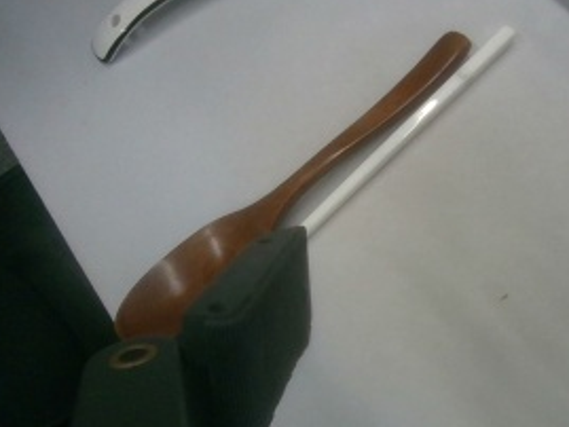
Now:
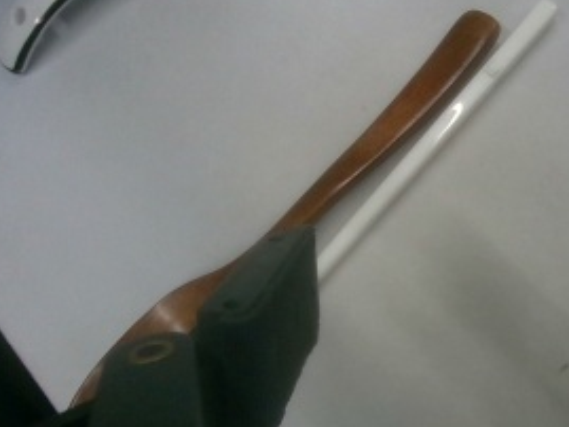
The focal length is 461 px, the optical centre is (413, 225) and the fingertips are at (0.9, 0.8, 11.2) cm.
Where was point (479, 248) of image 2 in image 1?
[445, 205]
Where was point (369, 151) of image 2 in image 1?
[365, 127]
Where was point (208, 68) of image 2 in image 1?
[250, 65]
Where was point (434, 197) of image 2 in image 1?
[412, 166]
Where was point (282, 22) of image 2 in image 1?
[309, 34]
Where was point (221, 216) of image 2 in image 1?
[248, 171]
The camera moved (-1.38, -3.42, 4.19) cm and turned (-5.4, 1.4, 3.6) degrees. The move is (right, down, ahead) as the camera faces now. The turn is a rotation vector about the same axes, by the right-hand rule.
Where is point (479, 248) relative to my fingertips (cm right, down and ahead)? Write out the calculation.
Match in image 1: (445, 205)
Lens distortion: small
With the camera's turn undone = (445, 205) rotated by (5.4, -1.4, -3.6) degrees = (431, 160)
Parallax in y = 160 − 248 = -88 px
Pixels from centre = 160 − 225 = -65 px
Depth = (focal length × move down − pixels from centre × move ahead) / parallax = (461 × (-3.42) − (-65) × 4.19) / (-88) = (-1576.62 − (-272.35)) / (-88) = -1304.27 / (-88) = 14.8 cm
Right of the camera = (x − centre x) × depth / focal length = (479 − 413) × 14.8 / 461 = 2.1 cm
Down from the camera = (y − centre y) × depth / focal length = (248 − 225) × 14.8 / 461 = 0.7 cm
From the fingertips = (right, down, depth) − fingertips = (2.1, 0.7, 14.8) − (0.9, 0.8, 11.2) = (1.2, -0.1, 3.6) cm
Would closing now pinch that exact spot? no
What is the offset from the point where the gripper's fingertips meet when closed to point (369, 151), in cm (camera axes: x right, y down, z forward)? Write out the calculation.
Match in image 1: (365, 127)
Lens distortion: small
With the camera's turn undone = (365, 127) rotated by (5.4, -1.4, -3.6) degrees = (345, 84)
Parallax in y = 84 − 151 = -67 px
Pixels from centre = 84 − 225 = -141 px
Depth = (focal length × move down − pixels from centre × move ahead) / parallax = (461 × (-3.42) − (-141) × 4.19) / (-67) = (-1576.62 − (-590.79)) / (-67) = -985.83 / (-67) = 14.7 cm
Right of the camera = (x − centre x) × depth / focal length = (369 − 413) × 14.7 / 461 = -1.4 cm
Down from the camera = (y − centre y) × depth / focal length = (151 − 225) × 14.7 / 461 = -2.4 cm
From the fingertips = (right, down, depth) − fingertips = (-1.4, -2.4, 14.7) − (0.9, 0.8, 11.2) = (-2.3, -3.2, 3.5) cm
Would closing now pinch that exact spot? no
